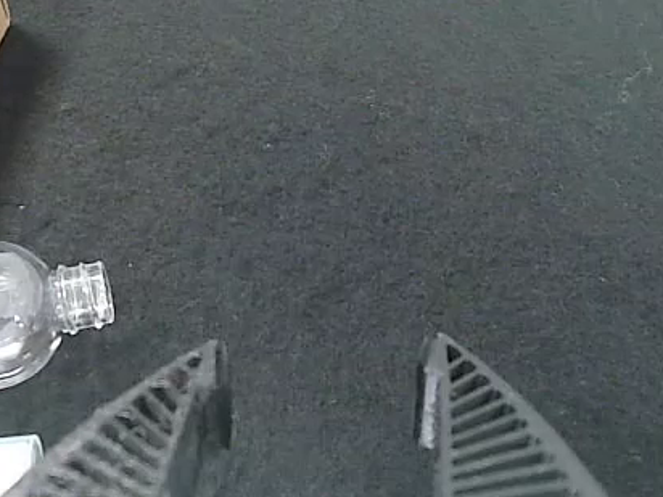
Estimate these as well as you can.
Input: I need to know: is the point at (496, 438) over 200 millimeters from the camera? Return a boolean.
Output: False
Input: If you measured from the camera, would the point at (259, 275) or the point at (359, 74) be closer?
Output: The point at (259, 275).
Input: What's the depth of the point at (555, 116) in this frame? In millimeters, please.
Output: 280 millimeters.
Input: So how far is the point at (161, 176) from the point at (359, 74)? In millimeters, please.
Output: 90 millimeters.
